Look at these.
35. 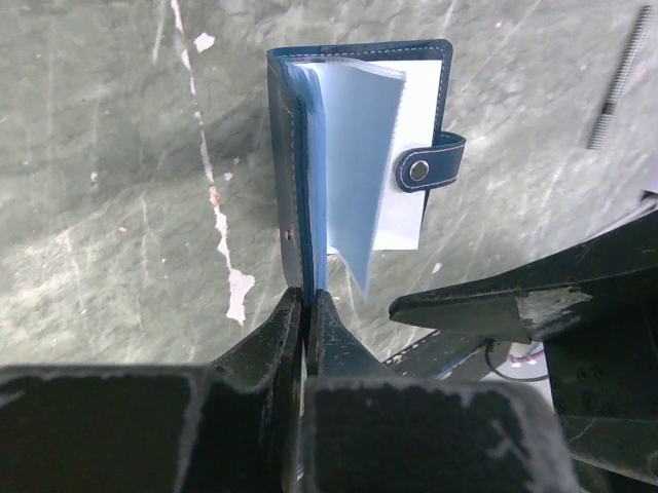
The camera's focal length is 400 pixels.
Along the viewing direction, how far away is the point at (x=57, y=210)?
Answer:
16.3 cm
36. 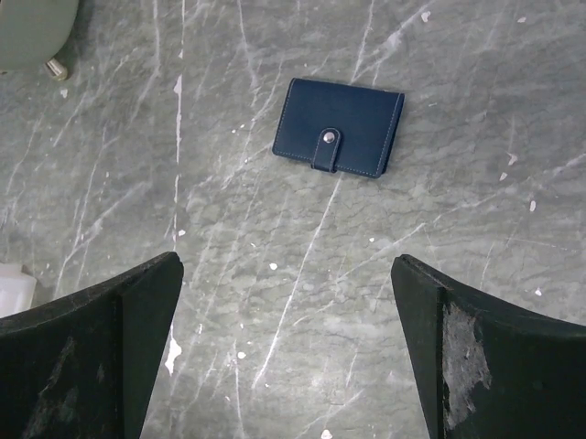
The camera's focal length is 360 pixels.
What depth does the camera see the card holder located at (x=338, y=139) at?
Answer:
31.6 cm
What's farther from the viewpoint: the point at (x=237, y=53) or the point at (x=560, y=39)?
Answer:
The point at (x=237, y=53)
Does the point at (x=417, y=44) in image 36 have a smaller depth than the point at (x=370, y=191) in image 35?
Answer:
No
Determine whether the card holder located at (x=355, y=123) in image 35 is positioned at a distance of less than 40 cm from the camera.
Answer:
Yes
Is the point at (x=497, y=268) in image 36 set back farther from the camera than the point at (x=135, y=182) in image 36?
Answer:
No
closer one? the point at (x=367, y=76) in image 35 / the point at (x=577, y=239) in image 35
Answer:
The point at (x=367, y=76) in image 35
